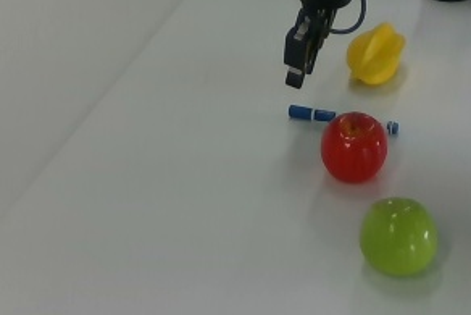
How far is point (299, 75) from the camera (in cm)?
120.9
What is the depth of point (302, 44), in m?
1.139
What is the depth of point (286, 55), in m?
1.172
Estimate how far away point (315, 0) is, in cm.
113.4
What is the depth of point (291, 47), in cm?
115.6
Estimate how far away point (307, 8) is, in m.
1.144
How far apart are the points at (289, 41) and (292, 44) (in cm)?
0.6
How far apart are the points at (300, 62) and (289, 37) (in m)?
0.040
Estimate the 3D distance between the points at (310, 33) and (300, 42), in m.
0.033
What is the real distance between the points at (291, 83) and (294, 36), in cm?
9.4
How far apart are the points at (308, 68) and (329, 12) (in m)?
0.096
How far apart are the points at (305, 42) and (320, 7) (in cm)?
4.4
